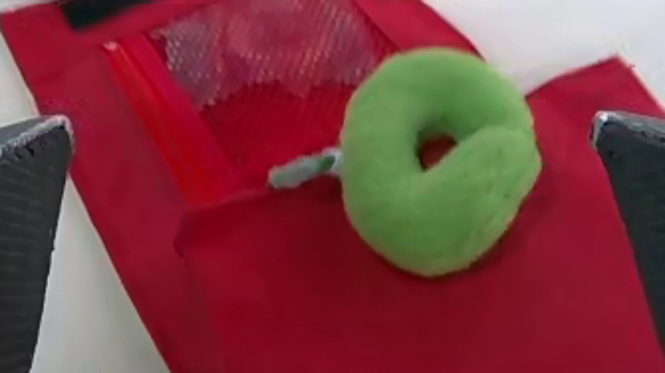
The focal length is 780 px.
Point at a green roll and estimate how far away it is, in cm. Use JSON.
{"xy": [439, 217], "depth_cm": 21.6}
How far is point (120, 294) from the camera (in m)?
0.258
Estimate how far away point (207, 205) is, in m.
0.275
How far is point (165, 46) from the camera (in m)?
0.337
